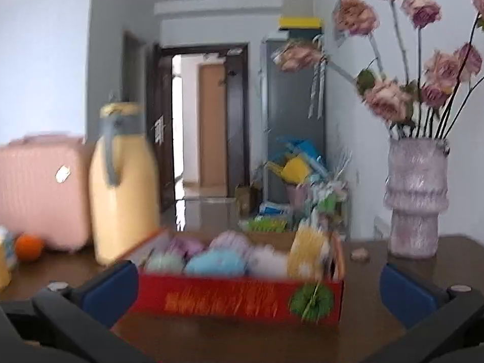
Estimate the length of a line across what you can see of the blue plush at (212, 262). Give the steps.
Actual size ≈ 8.7 cm
Endpoints: (189, 261), (246, 264)
Size in pixels = sqrt((246 - 189)^2 + (264 - 261)^2) = 57 px
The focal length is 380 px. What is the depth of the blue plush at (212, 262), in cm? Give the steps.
Distance from the camera = focal length * actual size / size in pixels = 380 * 8.7 / 57 = 58.0 cm
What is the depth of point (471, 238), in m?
0.787
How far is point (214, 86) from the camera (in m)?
5.032
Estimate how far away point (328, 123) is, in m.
3.136
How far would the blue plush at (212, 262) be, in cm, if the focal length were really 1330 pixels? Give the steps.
Distance from the camera = focal length * actual size / size in pixels = 1330 * 8.7 / 57 = 203.0 cm
